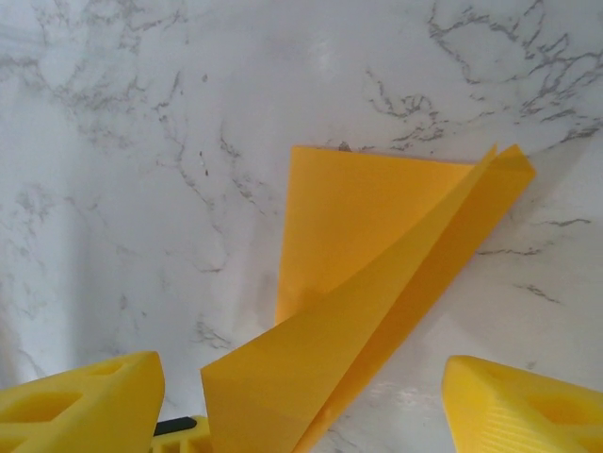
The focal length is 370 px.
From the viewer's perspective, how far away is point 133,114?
216mm

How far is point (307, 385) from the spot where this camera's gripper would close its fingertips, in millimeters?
39

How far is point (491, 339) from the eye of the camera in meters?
0.115

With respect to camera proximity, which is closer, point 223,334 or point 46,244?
point 223,334

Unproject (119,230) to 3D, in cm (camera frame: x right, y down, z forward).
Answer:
(-12.1, 0.1, 24.6)

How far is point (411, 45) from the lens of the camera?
117 mm

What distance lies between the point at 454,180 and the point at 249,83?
0.097 m

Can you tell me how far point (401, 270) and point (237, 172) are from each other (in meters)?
0.092

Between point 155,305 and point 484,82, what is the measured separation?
21.0 cm

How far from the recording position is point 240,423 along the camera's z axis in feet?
0.441

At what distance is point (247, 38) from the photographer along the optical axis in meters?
0.156

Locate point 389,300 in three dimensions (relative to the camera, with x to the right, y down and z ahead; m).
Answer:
(0.028, 0.022, 0.117)

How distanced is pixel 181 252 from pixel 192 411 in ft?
0.325

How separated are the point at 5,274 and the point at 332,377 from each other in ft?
1.486

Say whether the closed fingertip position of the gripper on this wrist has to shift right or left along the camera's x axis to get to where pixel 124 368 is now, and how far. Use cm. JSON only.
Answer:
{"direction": "left", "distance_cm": 3.9}

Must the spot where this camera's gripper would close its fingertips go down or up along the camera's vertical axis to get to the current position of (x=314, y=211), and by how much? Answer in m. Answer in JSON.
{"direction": "up", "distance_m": 0.043}

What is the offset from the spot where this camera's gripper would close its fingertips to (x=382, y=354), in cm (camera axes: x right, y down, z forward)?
(2.8, 0.9, 4.0)

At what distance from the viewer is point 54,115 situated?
0.924 ft

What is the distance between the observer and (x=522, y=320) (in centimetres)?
10.9

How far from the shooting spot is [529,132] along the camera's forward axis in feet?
0.332

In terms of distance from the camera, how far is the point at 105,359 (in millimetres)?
287

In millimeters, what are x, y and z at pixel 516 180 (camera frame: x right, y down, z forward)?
(60, -14, 103)

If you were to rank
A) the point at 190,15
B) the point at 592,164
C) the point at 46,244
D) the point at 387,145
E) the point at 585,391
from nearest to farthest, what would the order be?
the point at 585,391, the point at 592,164, the point at 387,145, the point at 190,15, the point at 46,244

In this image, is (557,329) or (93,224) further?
(93,224)

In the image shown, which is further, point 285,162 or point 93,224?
point 93,224

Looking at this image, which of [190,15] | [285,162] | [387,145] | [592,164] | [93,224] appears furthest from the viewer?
[93,224]
